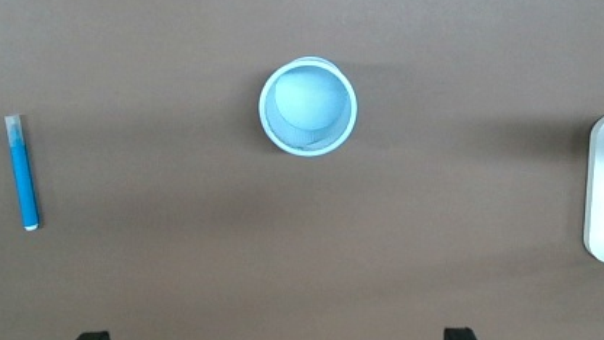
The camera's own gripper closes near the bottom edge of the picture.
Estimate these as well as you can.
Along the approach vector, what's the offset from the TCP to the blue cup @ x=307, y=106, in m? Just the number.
0.445
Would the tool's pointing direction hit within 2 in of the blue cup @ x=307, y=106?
yes
